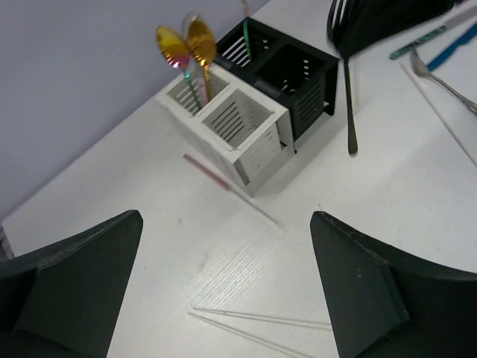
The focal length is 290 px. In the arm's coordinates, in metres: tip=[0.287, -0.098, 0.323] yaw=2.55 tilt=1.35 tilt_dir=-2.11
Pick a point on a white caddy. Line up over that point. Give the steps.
White caddy: at (256, 160)
Going straight down, the gripper lands at: (279, 290)
Error right in the image: about -0.016 m
Error up in the image: about 0.172 m
Image right, in the arm's axes = (cos(yaw), sin(yaw)) = (cos(2.55), sin(2.55)) = (-0.830, 0.558)
Image up, in the arm's axes = (-sin(yaw), cos(yaw)) = (-0.558, -0.830)
Move = error right * image right + error up * image up = -0.016 * (-0.830, 0.558) + 0.172 * (-0.558, -0.830) = (-0.083, -0.152) m
New position = tip + move = (0.287, -0.098) + (-0.083, -0.152) = (0.204, -0.250) m
Distance to move = sqrt((-0.083)^2 + (-0.152)^2) = 0.173 m
Lined up before the move (within 0.02 m)? 0.173 >= 0.02, so no
